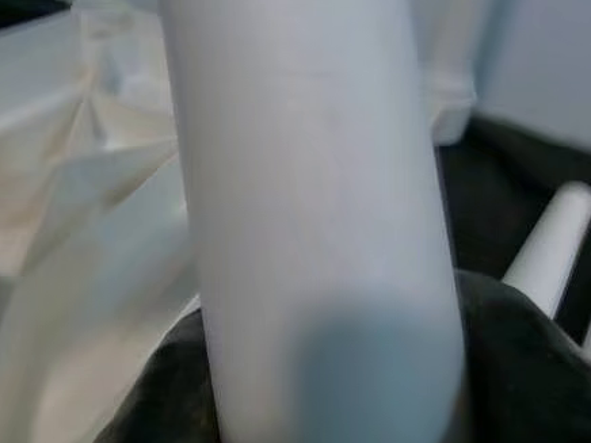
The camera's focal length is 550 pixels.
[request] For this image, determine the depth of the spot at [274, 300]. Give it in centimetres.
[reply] 6.1cm
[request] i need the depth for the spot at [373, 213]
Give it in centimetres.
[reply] 6.2cm
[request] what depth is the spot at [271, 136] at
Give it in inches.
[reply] 2.4in
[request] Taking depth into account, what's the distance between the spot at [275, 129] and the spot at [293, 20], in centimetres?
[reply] 1.3cm
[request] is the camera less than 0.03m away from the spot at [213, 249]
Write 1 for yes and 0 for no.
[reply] 0
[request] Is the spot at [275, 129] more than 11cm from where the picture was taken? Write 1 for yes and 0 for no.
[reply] 0
